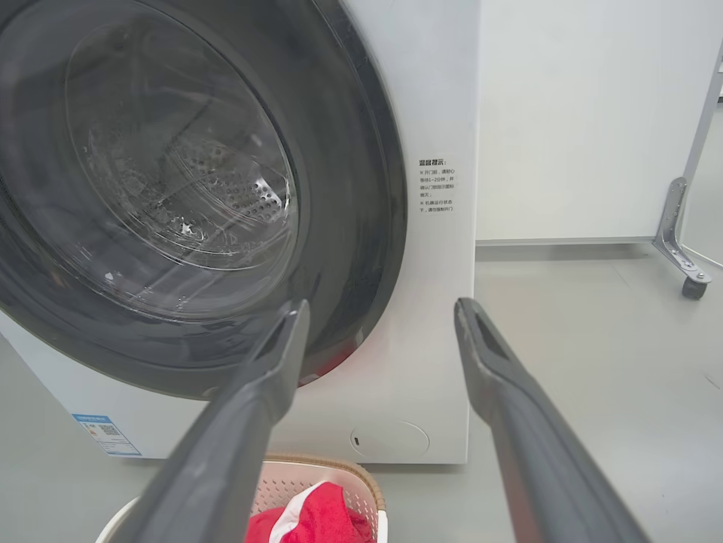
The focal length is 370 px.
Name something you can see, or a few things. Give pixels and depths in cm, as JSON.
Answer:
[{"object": "basket", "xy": [303, 482], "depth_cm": 46.2}]

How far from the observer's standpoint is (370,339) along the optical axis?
0.429 metres

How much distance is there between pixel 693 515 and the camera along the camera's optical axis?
0.427 metres

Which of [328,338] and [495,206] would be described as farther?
[495,206]

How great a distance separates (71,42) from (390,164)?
28.9 centimetres

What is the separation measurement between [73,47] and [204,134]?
0.118 m

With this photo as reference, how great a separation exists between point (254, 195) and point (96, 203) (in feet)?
0.605

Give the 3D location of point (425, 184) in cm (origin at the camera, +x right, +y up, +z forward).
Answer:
(5.8, 7.8, 33.6)

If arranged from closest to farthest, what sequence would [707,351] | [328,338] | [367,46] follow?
[367,46] < [328,338] < [707,351]

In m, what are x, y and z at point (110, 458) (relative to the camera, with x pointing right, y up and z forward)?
(-0.468, -0.349, 0.698)

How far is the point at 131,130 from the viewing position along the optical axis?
1.320 ft

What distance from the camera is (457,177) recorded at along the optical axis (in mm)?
331

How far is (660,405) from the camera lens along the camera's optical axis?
58.5cm

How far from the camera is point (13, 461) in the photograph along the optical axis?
2.389 feet

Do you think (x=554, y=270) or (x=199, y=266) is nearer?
(x=199, y=266)

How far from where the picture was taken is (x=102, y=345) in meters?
0.463

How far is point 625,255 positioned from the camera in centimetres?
102.7

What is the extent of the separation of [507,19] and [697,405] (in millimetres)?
834
